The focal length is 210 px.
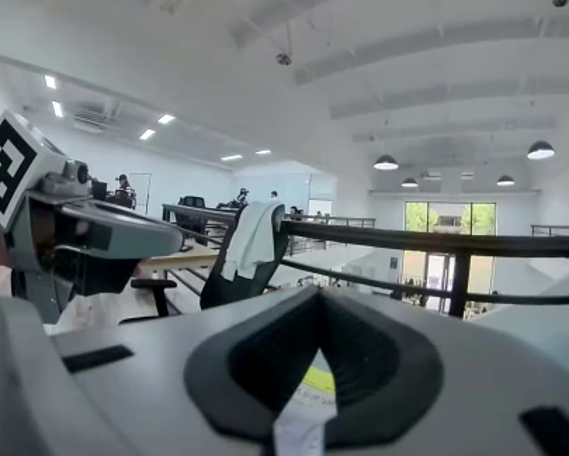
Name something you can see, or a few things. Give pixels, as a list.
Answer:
- book (297,424)

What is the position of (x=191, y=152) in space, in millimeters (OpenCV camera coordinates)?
(-2577, -1940, 5453)

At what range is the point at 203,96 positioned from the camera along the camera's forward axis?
2670 mm

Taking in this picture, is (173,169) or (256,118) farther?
(173,169)

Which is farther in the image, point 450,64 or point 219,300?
point 450,64

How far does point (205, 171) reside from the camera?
6.001 m

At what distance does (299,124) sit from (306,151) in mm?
622

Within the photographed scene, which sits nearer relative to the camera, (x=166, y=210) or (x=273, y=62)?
(x=166, y=210)

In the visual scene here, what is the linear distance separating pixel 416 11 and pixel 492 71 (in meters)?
1.980

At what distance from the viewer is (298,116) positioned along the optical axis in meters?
4.126

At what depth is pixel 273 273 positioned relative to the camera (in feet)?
3.312

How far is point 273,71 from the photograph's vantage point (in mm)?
3282

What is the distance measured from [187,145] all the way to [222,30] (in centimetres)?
346.7

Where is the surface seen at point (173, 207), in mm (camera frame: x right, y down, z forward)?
(-1304, -202, 2430)

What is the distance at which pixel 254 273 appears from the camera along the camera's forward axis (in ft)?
3.436

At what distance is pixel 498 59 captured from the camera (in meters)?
1.658

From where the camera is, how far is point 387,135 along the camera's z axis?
15.912 ft

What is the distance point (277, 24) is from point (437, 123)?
4.360 metres
